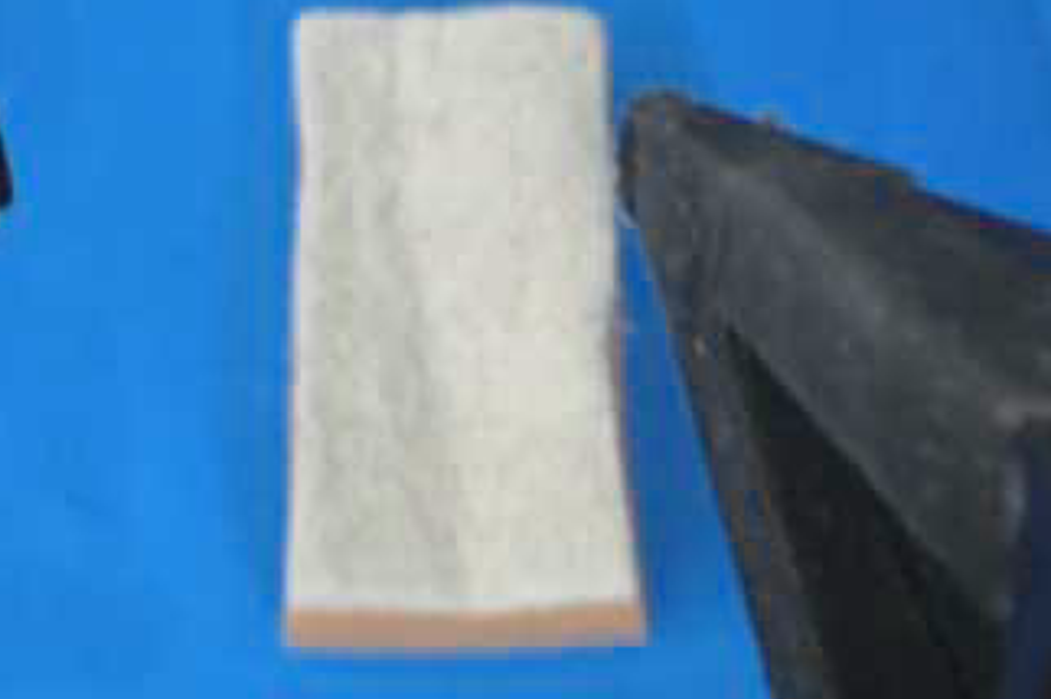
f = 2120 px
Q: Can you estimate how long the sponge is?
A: Approximately 10.8 centimetres.
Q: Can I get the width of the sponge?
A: Approximately 5.3 centimetres.
